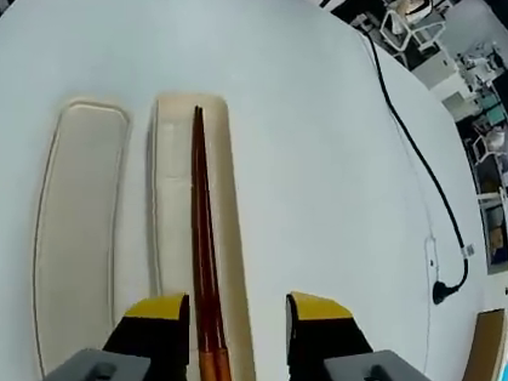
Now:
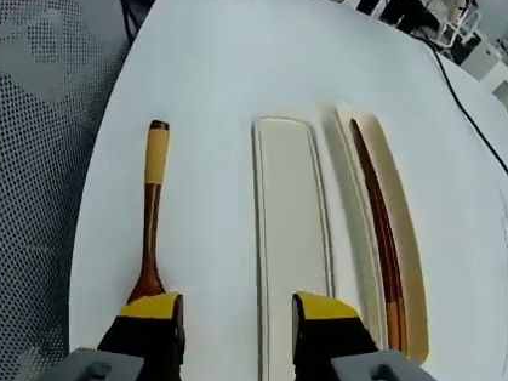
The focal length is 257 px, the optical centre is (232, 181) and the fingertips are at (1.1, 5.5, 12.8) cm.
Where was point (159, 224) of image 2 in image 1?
out of view
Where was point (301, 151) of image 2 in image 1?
[108, 144]
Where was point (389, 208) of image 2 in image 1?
[217, 225]
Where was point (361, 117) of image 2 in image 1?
[209, 103]
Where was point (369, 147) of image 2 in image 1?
[208, 142]
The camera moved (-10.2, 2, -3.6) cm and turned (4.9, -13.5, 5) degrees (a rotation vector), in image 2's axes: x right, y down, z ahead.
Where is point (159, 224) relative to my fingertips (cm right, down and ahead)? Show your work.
Match in image 1: out of view, so can't triangulate
Depth by eye: about 16.5 cm
Right of the camera = (x - centre x) * depth / focal length = (159 - 232) * 16.5 / 257 = -4.7 cm
Down from the camera = (y - centre y) * depth / focal length = (224 - 181) * 16.5 / 257 = 2.8 cm
Offset = (right, down, depth) - fingertips = (-4.7, 2.8, 16.5) - (1.1, 5.5, 12.8) = (-5.8, -2.7, 3.7) cm
If I closed now, would that point be between the fingertips? no
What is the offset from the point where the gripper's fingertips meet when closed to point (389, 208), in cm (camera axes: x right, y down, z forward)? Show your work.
Match in image 1: (217, 225)
Lens distortion: too large to triangulate
Depth by eye: about 19.3 cm
Right of the camera: about 13.7 cm
Down from the camera: about 2.3 cm
Offset = (right, down, depth) - fingertips = (13.7, 2.3, 19.3) - (1.1, 5.5, 12.8) = (12.6, -3.2, 6.5) cm
If I closed now, would that point be between the fingertips? no
